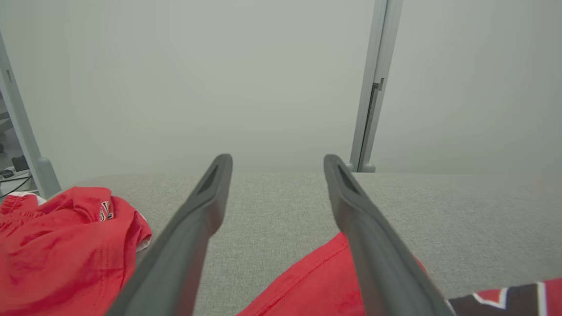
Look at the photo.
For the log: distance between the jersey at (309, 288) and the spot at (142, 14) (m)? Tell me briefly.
Roughly 0.677 meters in a straight line.
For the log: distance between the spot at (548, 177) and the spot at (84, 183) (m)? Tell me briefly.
Around 0.904 meters, point to point.
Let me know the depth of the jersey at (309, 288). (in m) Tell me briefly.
Approximately 0.220 meters.
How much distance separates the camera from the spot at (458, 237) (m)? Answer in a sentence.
The spot at (458, 237) sits about 0.287 meters away.
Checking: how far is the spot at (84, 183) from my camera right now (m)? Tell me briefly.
About 0.433 meters from the camera.
